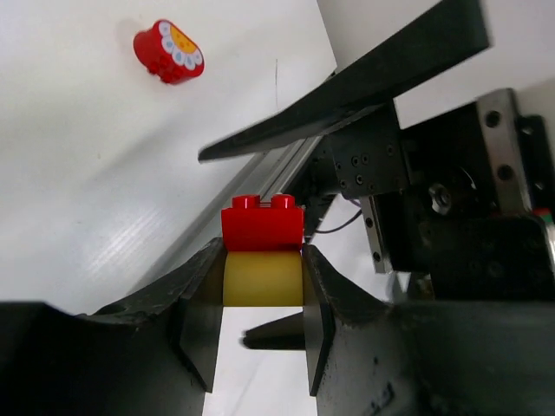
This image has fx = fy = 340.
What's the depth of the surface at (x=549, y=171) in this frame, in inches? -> Approximately 4.7 in
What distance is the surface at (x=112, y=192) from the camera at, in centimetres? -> Approximately 30.0 cm
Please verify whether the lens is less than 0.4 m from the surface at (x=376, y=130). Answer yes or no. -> Yes
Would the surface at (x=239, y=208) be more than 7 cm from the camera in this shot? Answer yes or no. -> Yes
